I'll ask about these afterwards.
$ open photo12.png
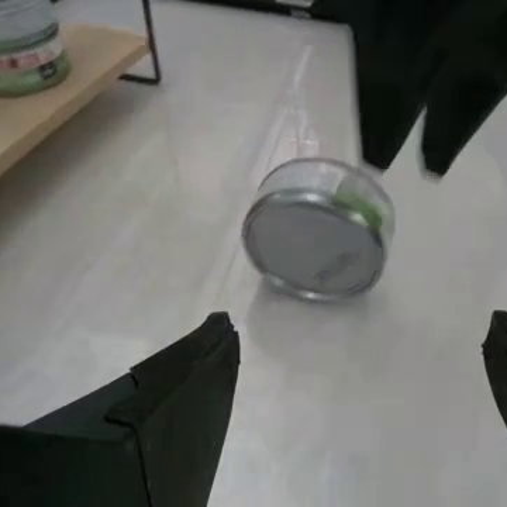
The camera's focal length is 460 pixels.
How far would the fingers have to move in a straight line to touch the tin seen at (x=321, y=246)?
The gap is 5.8 inches.

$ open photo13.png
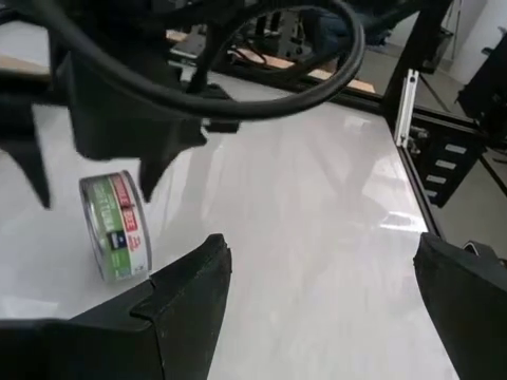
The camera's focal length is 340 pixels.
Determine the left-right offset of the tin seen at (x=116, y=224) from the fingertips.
Just about 5.1 inches left.

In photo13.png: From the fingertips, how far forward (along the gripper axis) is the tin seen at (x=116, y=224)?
Close to 4.6 inches.

